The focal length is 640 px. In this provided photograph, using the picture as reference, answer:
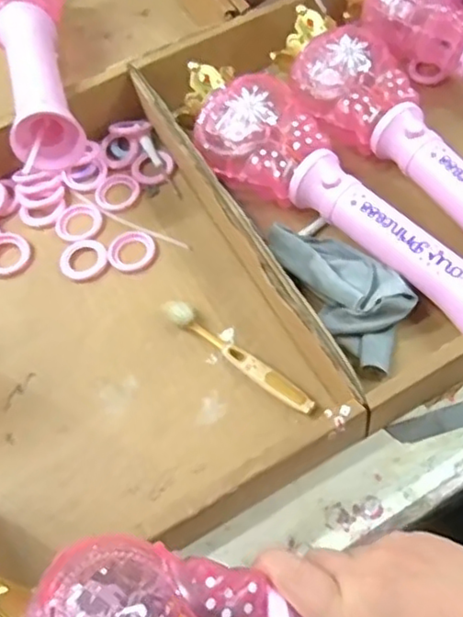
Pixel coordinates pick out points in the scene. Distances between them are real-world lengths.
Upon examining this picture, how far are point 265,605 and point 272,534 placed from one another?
0.384 ft

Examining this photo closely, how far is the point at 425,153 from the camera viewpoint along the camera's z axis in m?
0.487

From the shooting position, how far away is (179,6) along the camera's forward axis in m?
0.687

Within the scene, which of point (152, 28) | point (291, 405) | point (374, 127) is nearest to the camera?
point (291, 405)

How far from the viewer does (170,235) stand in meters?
0.540

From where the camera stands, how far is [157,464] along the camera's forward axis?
450mm

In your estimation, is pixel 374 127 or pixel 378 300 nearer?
pixel 378 300

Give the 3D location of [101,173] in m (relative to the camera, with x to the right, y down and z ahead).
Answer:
(-0.108, -0.116, 0.584)

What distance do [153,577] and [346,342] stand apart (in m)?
0.228

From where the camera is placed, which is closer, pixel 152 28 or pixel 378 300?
pixel 378 300

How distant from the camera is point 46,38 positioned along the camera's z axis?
583 mm

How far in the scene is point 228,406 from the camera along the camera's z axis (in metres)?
0.461

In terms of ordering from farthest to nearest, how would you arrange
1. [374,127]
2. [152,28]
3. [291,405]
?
1. [152,28]
2. [374,127]
3. [291,405]

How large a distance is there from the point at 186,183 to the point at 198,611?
365 mm

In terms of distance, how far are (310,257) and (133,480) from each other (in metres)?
0.203

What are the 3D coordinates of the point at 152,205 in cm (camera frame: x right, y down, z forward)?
(-6.3, -8.6, 55.8)

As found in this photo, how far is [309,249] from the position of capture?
48.4 cm

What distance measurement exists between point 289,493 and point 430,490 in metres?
0.094

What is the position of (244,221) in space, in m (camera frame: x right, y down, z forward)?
(0.013, -0.063, 0.481)

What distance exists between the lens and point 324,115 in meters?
0.532

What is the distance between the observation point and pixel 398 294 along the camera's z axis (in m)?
0.445

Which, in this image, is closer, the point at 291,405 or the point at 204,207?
the point at 291,405

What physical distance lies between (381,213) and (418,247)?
0.038 meters
